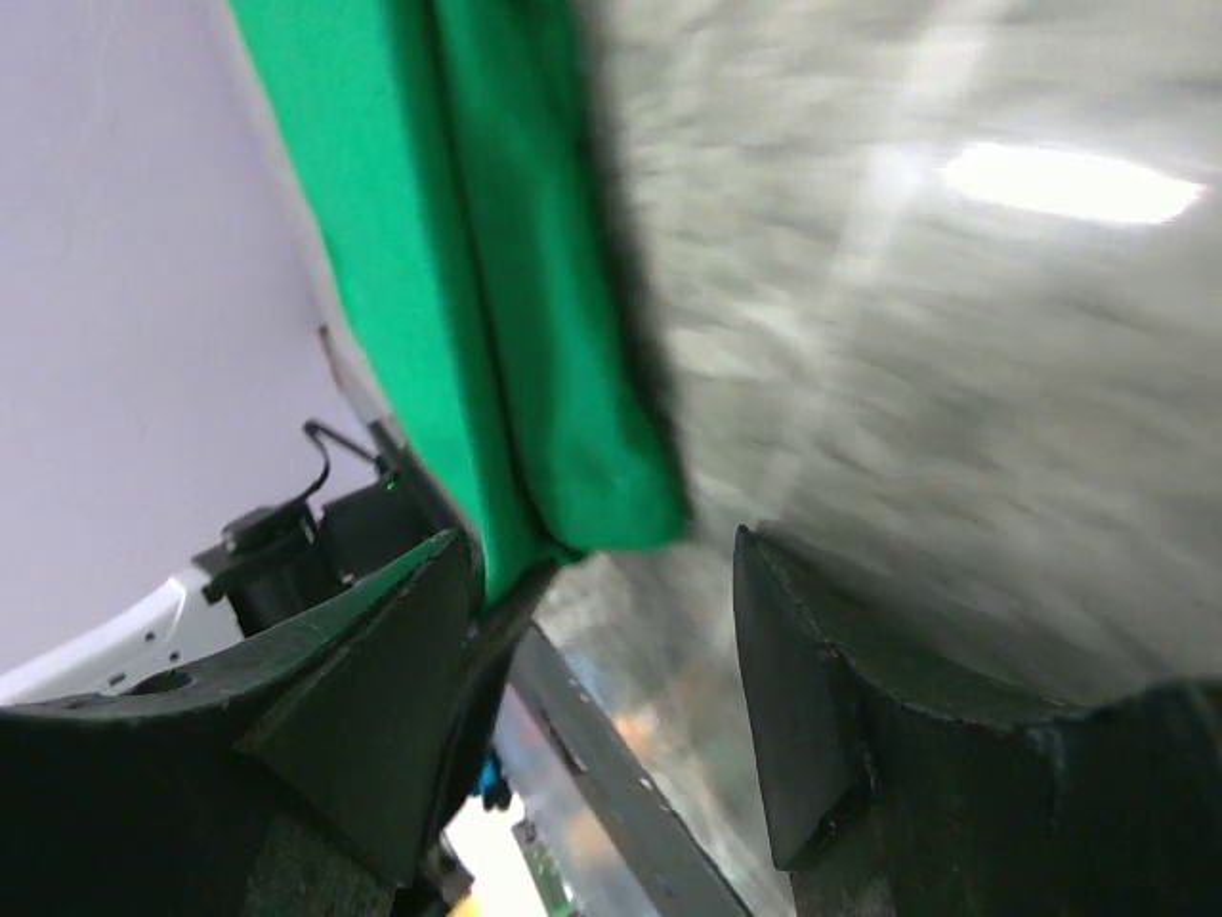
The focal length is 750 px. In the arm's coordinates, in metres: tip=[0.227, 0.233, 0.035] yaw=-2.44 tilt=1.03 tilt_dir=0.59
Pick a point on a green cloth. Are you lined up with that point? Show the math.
Green cloth: at (430, 119)
Spot straight below the gripper: (705, 498)
Error right in the image ≈ -0.048 m
Error up in the image ≈ 0.068 m
Image right, in the arm's axes = (cos(yaw), sin(yaw)) = (cos(-2.44), sin(-2.44)) = (-0.764, -0.645)
Image up, in the arm's axes = (-sin(yaw), cos(yaw)) = (0.645, -0.764)
Move = error right × image right + error up × image up = -0.048 × (-0.764, -0.645) + 0.068 × (0.645, -0.764) = (0.081, -0.021) m
New position = tip + move = (0.227, 0.233) + (0.081, -0.021) = (0.308, 0.212) m
Distance to move = √(0.081² + (-0.021)²) = 0.084 m
Lined up (within 0.02 m)? 0.084 ≥ 0.02, so no
